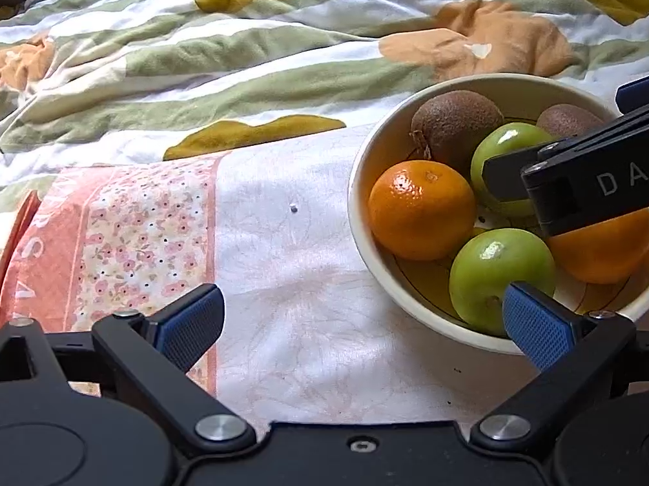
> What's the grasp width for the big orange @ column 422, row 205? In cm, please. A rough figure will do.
6 cm.
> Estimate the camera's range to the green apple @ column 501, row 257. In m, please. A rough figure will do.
0.22 m.
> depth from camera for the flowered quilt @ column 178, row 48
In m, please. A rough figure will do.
0.75 m.
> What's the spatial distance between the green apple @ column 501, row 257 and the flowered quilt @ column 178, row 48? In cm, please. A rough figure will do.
70 cm.
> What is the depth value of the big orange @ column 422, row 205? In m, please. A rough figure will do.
0.25 m.
